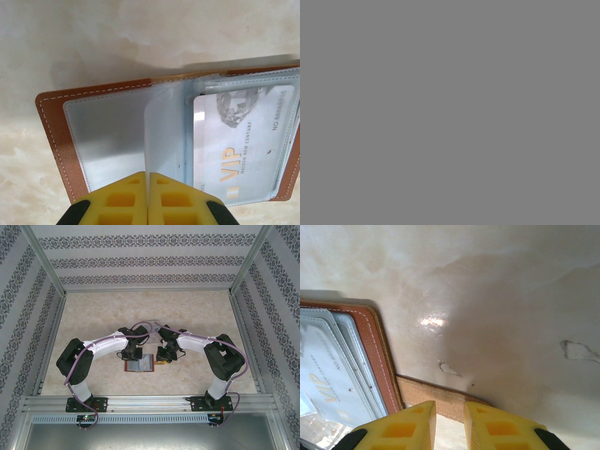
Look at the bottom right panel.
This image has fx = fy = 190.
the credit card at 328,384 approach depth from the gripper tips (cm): 2.3
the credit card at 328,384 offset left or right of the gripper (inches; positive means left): 3.0
